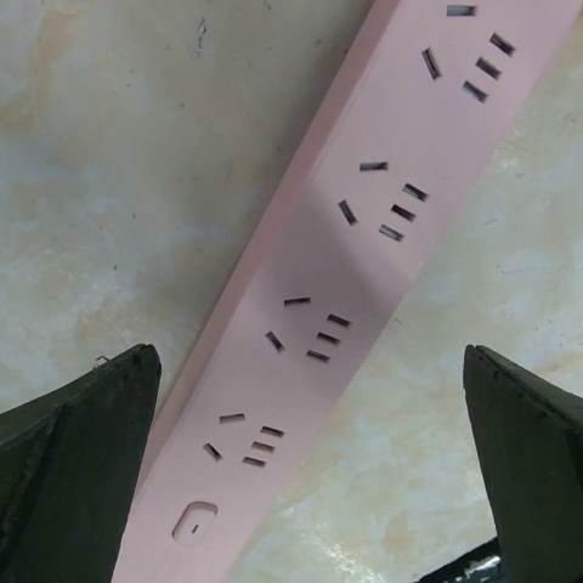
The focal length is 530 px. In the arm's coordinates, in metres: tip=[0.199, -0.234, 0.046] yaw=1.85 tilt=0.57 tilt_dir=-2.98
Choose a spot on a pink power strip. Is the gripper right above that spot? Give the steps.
Pink power strip: at (446, 61)
Where the gripper would land: (308, 351)
Error right in the image ≈ 0.034 m
Error up in the image ≈ 0.079 m
Image right, in the arm's axes = (cos(yaw), sin(yaw)) = (cos(1.85), sin(1.85)) = (-0.276, 0.961)
Image up, in the arm's axes = (-sin(yaw), cos(yaw)) = (-0.961, -0.276)
Move = error right · image right + error up · image up = 0.034 · (-0.276, 0.961) + 0.079 · (-0.961, -0.276) = (-0.085, 0.011) m
Goal = tip + move = (0.199, -0.234) + (-0.085, 0.011) = (0.114, -0.223) m
Distance to move = √((-0.085)² + 0.011²) = 0.086 m
Lined up (within 0.02 m)? 0.086 ≥ 0.02, so no
